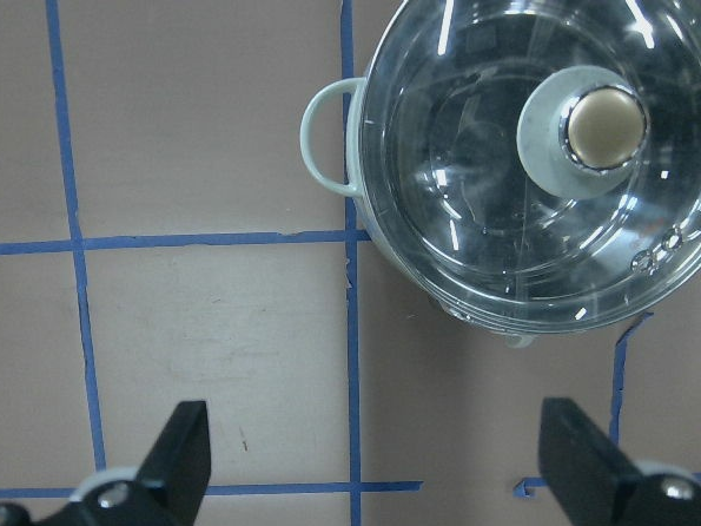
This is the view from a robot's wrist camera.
> Sideways move to line up with the pot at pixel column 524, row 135, please. (Unit: millimeters) A rough figure will do. Digits only. Positive means right.
87
> Along the approach direction, how far is the pot past the fingertips (millimeters)? A rough figure will do. Digits only.
159
> In the hand cam, gripper up or down to aim squarely at the pot?
up
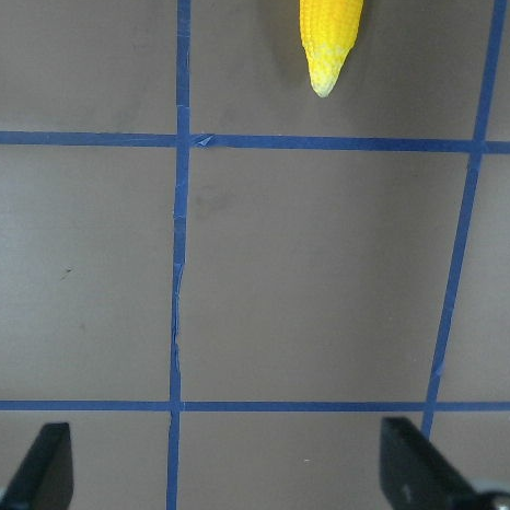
> Sideways move to line up with the corn, please. (Unit: millimeters) A rough figure will do. Digits only. Count right as positive.
82
> Along the approach direction, how far is the corn past the fingertips (millimeters)? A rough figure will do. Digits only.
197
> In the hand cam, gripper up or down to aim squarely at the corn?
up
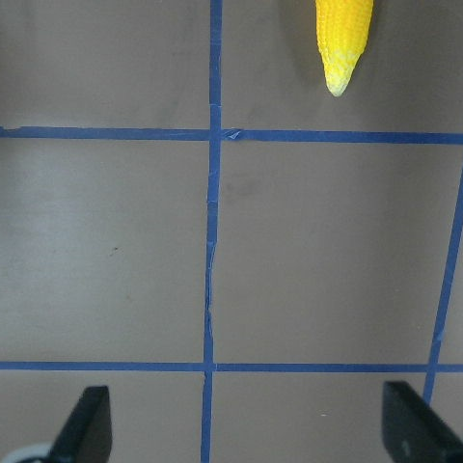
> Sideways move to line up with the corn, please. (Unit: millimeters) A rough figure will do. Digits only. Use signs: + is right.
87
> Along the approach direction, how far is the corn past the fingertips (millimeters)? A rough figure will do. Digits only.
203
> In the hand cam, gripper up or down to aim squarely at the corn?
up
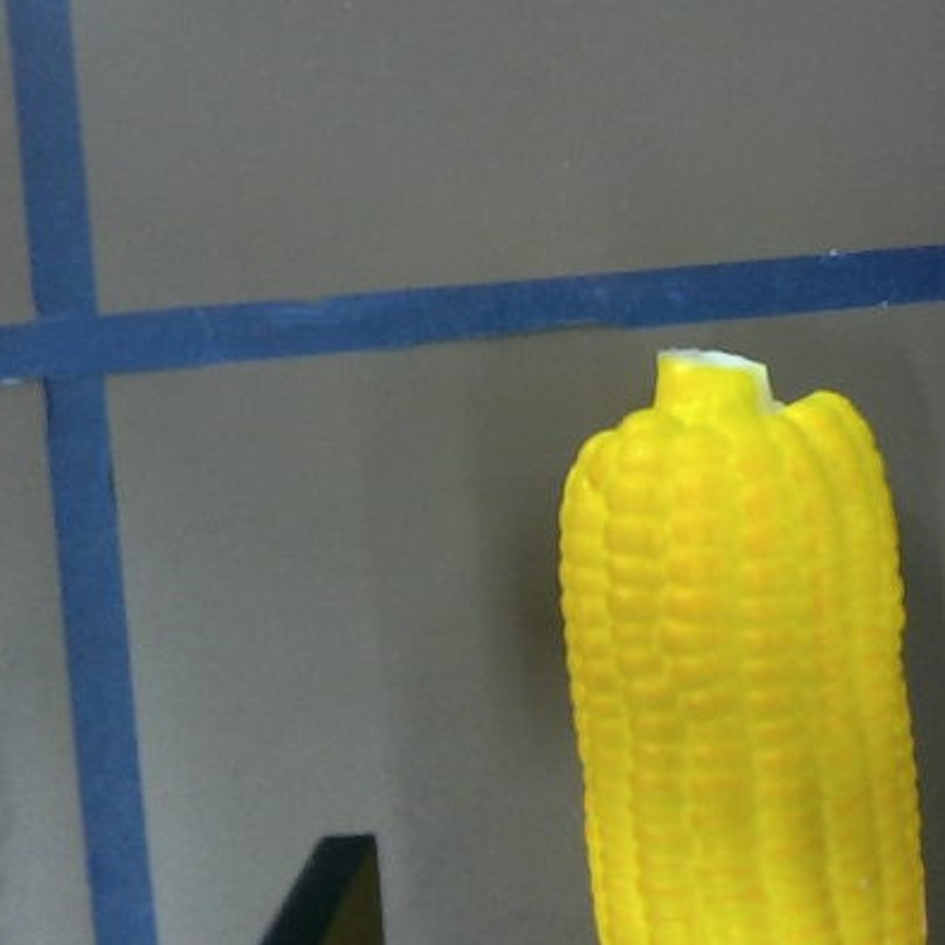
> Sideways move to line up with the corn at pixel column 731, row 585, please. (Unit: millimeters) A rough figure will do. Digits only. Count right as positive.
2
> In the hand cam, gripper up or down to aim squarely at the corn?
up
